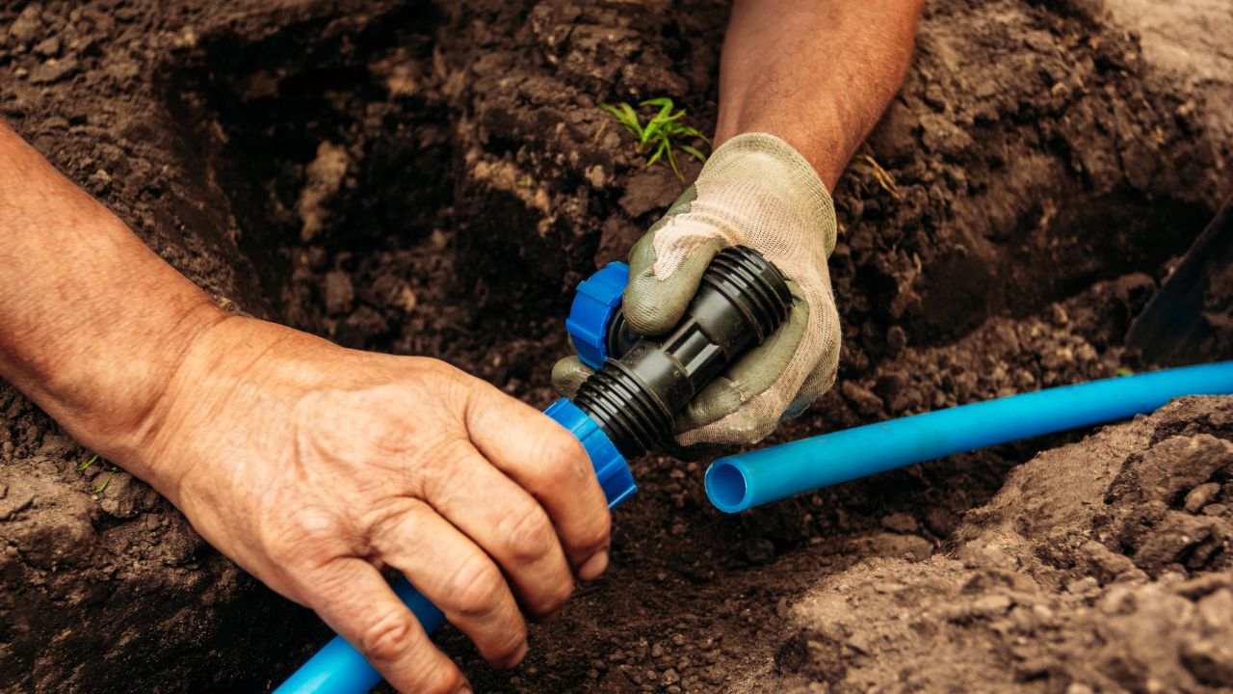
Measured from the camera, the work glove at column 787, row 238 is 18 in away.
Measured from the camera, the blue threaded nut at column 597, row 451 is 15 in away.
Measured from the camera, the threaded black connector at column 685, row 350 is 16 in away.
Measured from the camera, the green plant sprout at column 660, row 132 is 22 in away.
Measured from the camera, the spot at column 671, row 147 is 22 in away.
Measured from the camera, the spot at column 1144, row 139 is 26 in away.
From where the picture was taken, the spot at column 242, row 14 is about 22 in away.
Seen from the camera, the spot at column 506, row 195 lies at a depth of 23 in.
